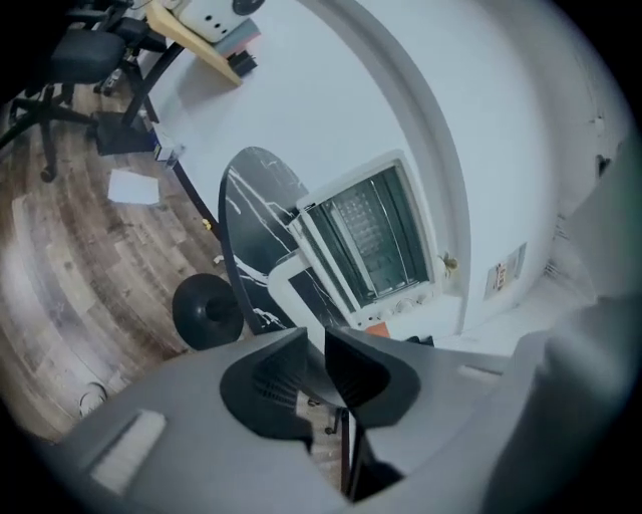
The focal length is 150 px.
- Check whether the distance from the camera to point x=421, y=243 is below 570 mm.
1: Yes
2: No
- 1
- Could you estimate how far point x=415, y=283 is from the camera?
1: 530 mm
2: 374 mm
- 2
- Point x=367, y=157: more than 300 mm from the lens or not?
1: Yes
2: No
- 1
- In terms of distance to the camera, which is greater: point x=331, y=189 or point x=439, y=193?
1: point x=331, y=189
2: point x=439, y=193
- 2
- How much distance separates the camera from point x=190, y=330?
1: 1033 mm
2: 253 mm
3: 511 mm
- 3
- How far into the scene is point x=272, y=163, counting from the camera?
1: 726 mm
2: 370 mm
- 2
